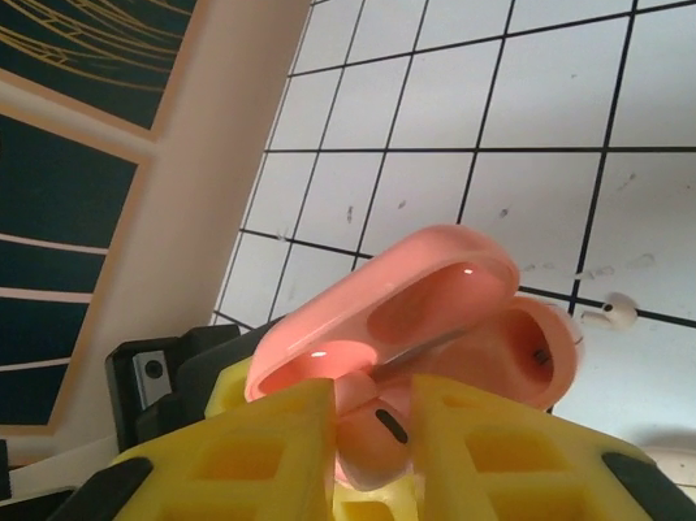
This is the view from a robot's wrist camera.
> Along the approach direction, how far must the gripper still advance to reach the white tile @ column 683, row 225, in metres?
0.189
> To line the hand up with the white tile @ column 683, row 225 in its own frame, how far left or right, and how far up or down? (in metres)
0.180 right and 0.062 down
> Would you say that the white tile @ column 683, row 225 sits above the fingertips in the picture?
yes
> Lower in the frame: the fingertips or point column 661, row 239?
the fingertips
